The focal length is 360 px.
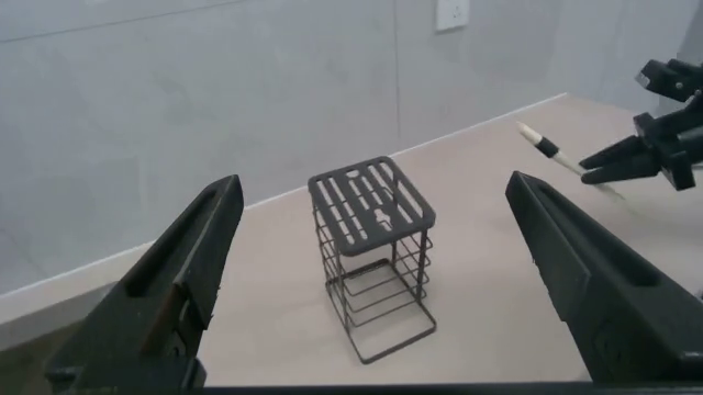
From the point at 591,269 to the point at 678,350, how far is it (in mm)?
24

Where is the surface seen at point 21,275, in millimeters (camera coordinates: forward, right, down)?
(638, -588, 132)

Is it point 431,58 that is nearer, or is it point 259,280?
point 259,280

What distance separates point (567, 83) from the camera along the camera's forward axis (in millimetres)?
1075

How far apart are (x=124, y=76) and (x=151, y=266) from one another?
60.1 centimetres

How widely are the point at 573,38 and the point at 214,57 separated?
37.47 inches

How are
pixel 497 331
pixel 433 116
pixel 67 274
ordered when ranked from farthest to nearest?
pixel 433 116, pixel 67 274, pixel 497 331

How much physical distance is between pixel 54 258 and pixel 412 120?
0.784m

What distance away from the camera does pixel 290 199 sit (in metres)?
0.771

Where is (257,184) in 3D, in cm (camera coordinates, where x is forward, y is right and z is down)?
(76.5, -19.5, -3.8)

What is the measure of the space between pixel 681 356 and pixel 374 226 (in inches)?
11.94

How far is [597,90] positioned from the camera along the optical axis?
116.7 centimetres

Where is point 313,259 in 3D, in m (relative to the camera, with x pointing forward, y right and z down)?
(0.621, -0.062, 0.098)

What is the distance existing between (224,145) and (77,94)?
23.5cm

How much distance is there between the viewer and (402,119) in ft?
2.781

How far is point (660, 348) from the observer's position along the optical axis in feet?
0.215

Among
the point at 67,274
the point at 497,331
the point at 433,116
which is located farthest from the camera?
the point at 433,116

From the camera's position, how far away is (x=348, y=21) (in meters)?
0.676

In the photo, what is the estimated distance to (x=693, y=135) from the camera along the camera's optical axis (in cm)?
38.1

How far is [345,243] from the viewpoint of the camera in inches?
14.07

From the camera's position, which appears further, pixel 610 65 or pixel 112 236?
pixel 610 65

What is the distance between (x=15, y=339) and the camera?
21.48 inches

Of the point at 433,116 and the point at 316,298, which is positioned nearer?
the point at 316,298
